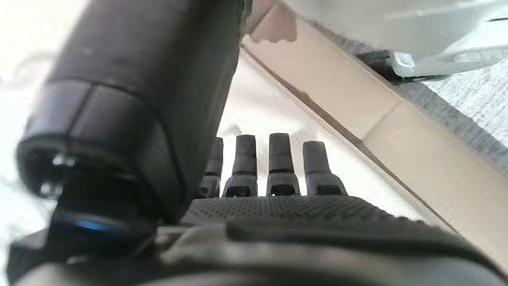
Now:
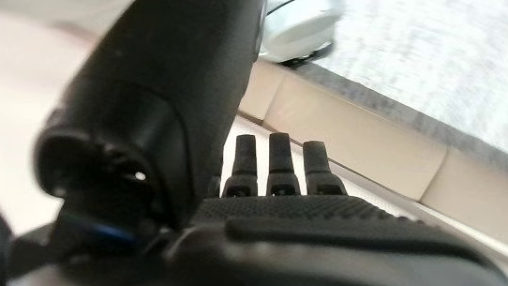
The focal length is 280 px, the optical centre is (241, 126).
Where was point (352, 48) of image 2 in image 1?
[476, 78]
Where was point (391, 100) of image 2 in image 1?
[502, 147]
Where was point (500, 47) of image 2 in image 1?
out of view
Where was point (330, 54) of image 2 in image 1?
[446, 78]
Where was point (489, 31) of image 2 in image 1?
out of view
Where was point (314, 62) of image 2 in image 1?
[424, 82]
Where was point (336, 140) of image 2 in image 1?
[436, 181]
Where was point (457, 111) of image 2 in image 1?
out of view
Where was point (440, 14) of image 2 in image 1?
out of view
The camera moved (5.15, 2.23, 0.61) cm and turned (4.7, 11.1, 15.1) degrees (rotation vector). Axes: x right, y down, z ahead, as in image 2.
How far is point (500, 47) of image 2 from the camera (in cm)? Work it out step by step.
Same point in image 1: out of view, so can't triangulate
Depth by eye ≈ 47.3 cm
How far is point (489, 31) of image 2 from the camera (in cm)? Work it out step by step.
Same point in image 1: out of view, so can't triangulate
Depth by eye ≈ 47.2 cm
